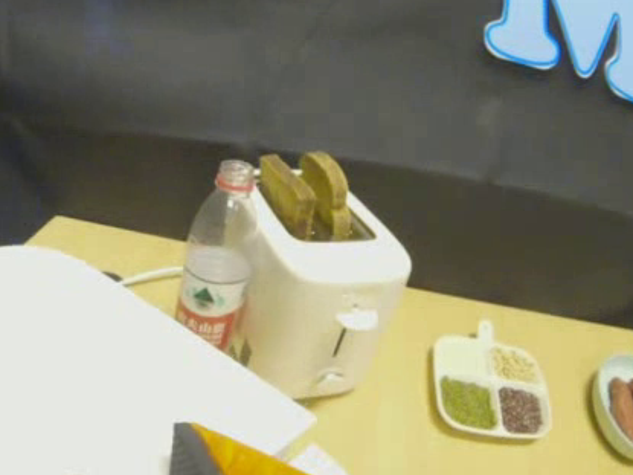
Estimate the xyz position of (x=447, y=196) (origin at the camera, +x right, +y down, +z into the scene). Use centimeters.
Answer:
(19.7, -6.2, 69.4)

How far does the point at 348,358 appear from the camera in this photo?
482 mm

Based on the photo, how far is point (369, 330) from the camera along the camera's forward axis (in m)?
0.463

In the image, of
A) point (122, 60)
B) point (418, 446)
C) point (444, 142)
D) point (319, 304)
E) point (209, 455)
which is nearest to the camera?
point (209, 455)

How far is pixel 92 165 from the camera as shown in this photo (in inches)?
25.46

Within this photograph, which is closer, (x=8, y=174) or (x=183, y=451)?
(x=183, y=451)

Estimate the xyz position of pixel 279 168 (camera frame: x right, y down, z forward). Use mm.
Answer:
(-37, -82, 520)

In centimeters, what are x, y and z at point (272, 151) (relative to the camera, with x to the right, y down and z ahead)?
(-5.6, -12.9, 65.4)

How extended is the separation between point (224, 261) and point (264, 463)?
32.3 cm

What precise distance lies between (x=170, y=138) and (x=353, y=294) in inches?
14.61

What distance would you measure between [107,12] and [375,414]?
0.649 m

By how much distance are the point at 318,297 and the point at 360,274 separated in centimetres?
4.4

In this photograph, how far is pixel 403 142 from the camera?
0.656m

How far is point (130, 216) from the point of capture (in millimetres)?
692

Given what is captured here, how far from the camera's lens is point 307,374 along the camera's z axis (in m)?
0.479

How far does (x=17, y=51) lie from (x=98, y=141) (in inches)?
7.78

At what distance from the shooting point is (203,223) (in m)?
0.444

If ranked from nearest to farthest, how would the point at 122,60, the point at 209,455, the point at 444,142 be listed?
the point at 209,455 → the point at 122,60 → the point at 444,142

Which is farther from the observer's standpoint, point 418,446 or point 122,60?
point 122,60

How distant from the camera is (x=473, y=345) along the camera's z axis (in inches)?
25.34

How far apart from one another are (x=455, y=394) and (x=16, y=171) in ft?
2.385

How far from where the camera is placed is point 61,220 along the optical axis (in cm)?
68.6
